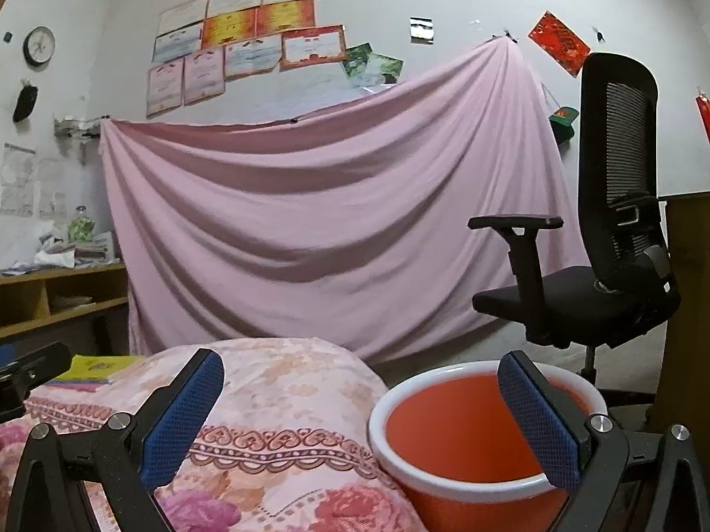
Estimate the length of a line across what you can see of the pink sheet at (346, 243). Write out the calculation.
Real size ≈ 93.7 cm
Edges: (319, 111), (371, 362)
Size in pixels = √((371 − 319)² + (362 − 111)²) = 256 px
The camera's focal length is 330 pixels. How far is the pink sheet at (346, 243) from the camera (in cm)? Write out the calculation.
Depth = focal length × real size ÷ size in pixels = 330 × 93.7 ÷ 256 = 120.8 cm
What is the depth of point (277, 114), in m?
1.203
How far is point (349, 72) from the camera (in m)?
1.209
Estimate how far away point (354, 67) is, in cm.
120.9
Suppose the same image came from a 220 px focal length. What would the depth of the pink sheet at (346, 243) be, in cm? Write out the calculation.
Depth = focal length × real size ÷ size in pixels = 220 × 93.7 ÷ 256 = 80.5 cm
